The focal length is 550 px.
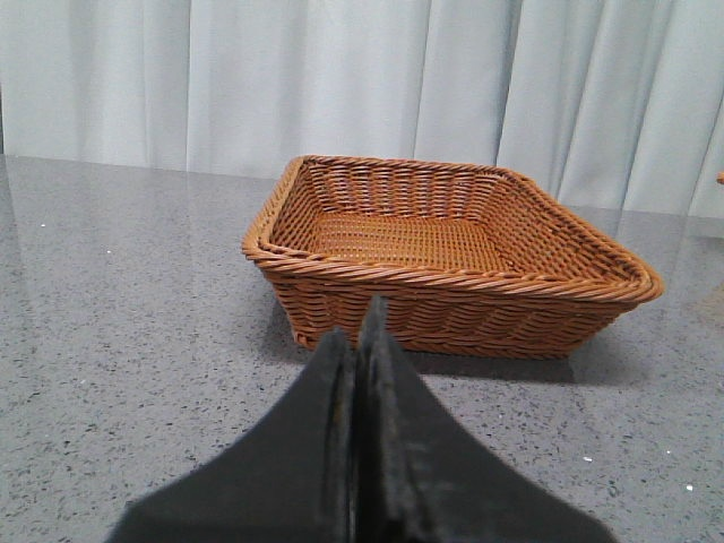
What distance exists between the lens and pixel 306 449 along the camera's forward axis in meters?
0.072

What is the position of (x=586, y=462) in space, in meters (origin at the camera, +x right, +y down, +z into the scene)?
(0.105, 0.101, 0.263)

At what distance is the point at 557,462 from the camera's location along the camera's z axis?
0.857 ft

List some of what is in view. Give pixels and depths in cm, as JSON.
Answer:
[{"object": "brown wicker basket", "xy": [453, 282], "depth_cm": 29.1}]

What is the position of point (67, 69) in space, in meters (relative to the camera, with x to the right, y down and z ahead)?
(-0.393, -0.235, 0.744)

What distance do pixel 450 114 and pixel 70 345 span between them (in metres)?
0.568

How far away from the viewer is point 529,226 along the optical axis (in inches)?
19.12

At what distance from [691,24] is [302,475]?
2.746 ft

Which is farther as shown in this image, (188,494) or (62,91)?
(62,91)

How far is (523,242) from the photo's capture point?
0.482 m

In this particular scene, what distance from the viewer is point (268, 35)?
2.377 ft

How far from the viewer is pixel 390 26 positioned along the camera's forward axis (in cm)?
71.6

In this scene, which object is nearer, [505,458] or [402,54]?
[505,458]

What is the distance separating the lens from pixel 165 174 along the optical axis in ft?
2.488

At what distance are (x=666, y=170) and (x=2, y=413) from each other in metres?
0.806

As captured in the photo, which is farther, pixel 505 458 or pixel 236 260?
pixel 236 260

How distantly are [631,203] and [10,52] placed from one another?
34.25 inches

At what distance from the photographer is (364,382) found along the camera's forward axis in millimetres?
103
